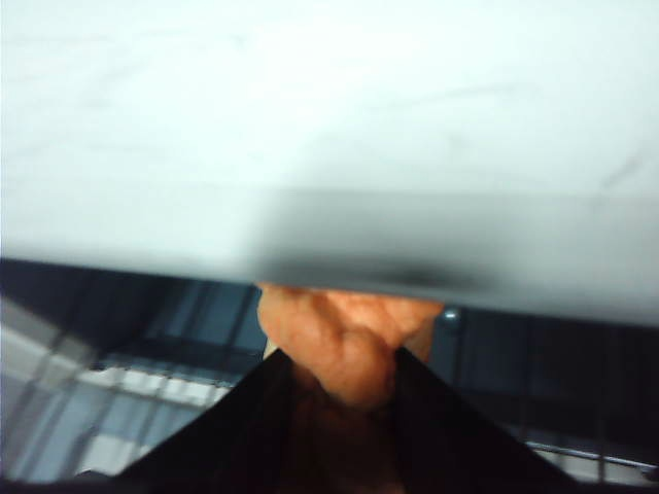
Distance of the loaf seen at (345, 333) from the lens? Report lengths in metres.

Around 0.096 metres.

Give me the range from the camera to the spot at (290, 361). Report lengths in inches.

Roughly 4.3 inches.

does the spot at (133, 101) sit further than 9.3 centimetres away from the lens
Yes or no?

no

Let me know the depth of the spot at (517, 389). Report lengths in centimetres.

Roughly 21.0 centimetres.

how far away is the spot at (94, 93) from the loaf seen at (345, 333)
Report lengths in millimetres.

Roughly 62 millimetres in a straight line.

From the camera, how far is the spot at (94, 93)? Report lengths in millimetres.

It's roughly 72 millimetres from the lens.

